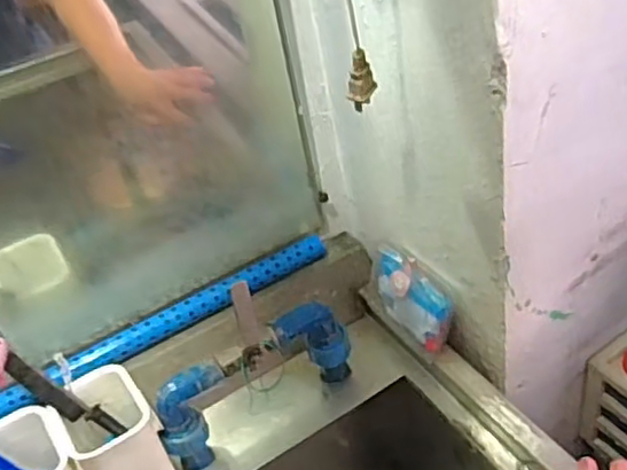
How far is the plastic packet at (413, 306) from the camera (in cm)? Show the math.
Edges: (374, 260), (448, 336)
Physical size: about 11.1 cm
Size in pixels = sqrt((448 - 374)^2 + (336 - 260)^2) = 106 px
Focal length: about 710 px
Depth = focal length * physical size / size in pixels = 710 * 11.1 / 106 = 74.3 cm
